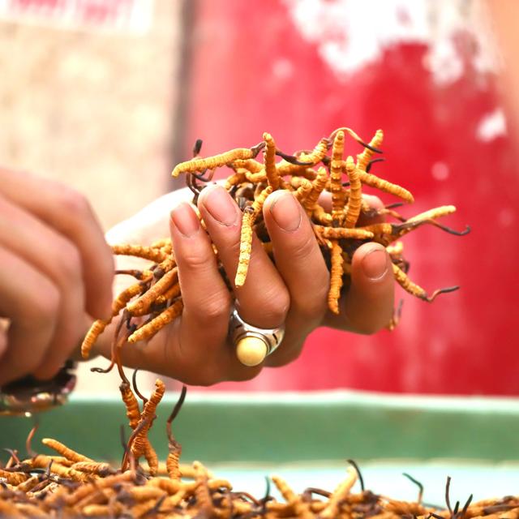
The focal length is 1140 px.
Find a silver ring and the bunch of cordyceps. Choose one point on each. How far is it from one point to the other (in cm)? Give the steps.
Silver ring: at (255, 332), depth ≈ 42.8 cm
Bunch of cordyceps: at (250, 199), depth ≈ 43.6 cm
Offset in the image plane ≈ 5.0 cm
Depth offset = 43.6 - 42.8 = 0.8 cm
Distance = √(offset in the image plane² + depth offset²) = √(5.0² + 0.8²) = 5.1 cm
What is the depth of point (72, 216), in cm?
31.6
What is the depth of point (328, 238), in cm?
42.6
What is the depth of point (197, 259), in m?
0.416
